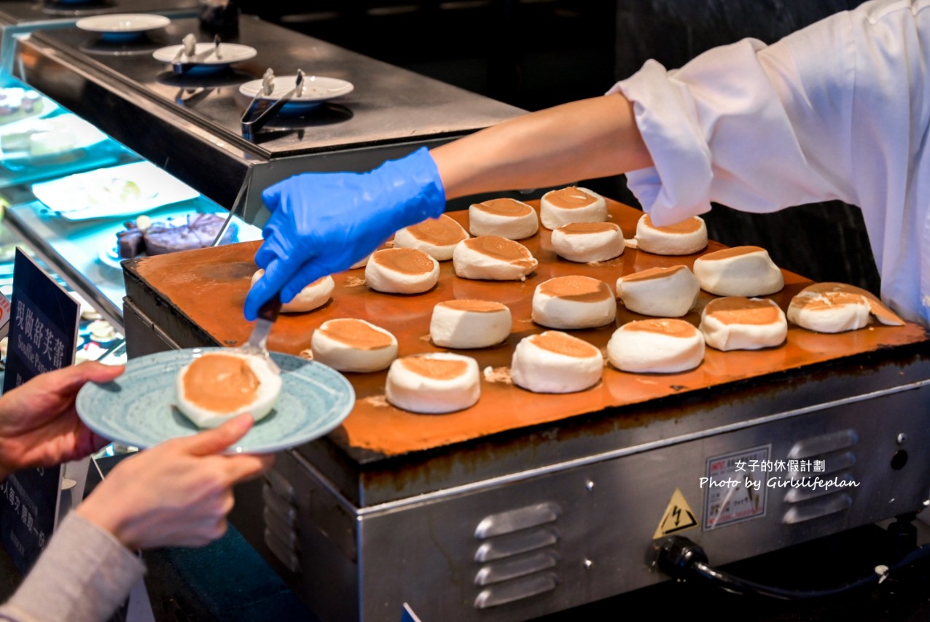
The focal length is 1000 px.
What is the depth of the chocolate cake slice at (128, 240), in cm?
283.2
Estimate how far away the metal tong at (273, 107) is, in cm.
245.9
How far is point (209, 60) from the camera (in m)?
3.127
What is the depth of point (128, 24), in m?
3.490
